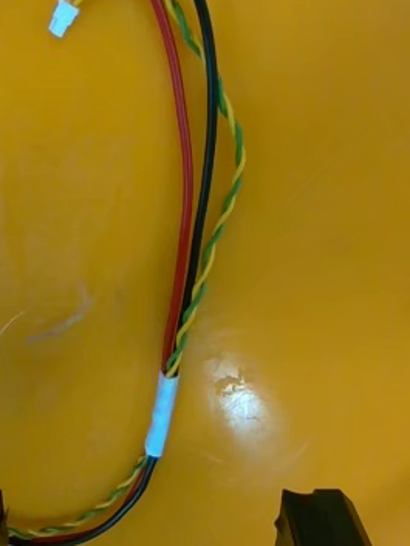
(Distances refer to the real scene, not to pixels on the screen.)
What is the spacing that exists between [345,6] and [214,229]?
49 mm

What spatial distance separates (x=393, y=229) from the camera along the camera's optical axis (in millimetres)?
132

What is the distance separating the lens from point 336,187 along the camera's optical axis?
0.126 metres

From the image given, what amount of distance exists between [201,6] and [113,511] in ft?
0.426

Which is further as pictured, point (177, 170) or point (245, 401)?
point (245, 401)

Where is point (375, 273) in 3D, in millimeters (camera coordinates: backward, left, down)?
(-137, -37, 0)

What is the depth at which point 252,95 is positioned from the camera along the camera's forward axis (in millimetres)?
113

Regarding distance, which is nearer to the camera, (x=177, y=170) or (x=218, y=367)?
(x=177, y=170)

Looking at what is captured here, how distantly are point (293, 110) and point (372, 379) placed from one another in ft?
0.232

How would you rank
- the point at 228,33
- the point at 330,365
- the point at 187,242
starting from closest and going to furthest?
1. the point at 228,33
2. the point at 187,242
3. the point at 330,365

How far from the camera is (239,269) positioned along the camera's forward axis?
0.133 metres

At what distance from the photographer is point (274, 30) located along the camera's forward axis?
0.108 m

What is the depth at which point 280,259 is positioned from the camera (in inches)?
5.23

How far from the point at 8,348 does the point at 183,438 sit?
50mm

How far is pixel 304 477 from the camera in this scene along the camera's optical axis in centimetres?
16.8

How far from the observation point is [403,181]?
12.7 centimetres

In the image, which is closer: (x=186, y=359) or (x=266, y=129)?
(x=266, y=129)

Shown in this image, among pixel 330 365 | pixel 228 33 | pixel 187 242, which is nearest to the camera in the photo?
pixel 228 33

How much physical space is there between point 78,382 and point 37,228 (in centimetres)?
4.1

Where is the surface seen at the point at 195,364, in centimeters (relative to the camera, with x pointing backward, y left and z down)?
(-14.5, 0.2, 2.1)

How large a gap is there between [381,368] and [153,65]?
0.294ft

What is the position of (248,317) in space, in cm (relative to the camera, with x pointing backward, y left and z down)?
(-14.0, -0.9, 1.0)

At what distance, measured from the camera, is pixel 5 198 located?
0.388ft
